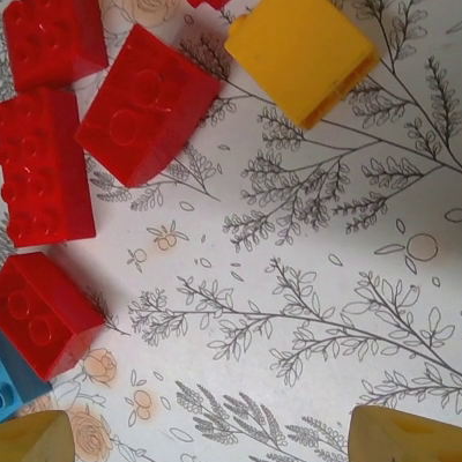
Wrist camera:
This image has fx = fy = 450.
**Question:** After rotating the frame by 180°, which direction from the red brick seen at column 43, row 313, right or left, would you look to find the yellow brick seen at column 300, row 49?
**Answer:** left

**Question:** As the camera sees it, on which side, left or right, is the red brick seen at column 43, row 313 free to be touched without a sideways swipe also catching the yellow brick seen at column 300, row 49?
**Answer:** left

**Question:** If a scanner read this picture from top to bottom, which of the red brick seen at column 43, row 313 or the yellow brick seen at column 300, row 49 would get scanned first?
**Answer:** the yellow brick

